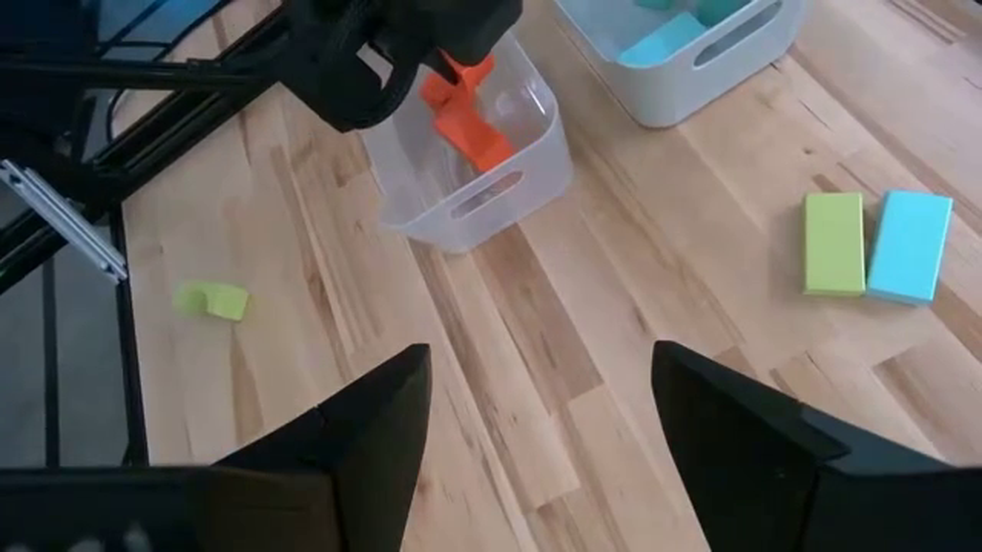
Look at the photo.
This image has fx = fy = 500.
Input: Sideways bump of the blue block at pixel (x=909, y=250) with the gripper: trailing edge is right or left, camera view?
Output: left
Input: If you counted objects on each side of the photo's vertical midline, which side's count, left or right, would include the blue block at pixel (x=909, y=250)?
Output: right
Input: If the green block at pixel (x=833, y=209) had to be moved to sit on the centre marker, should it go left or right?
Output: left
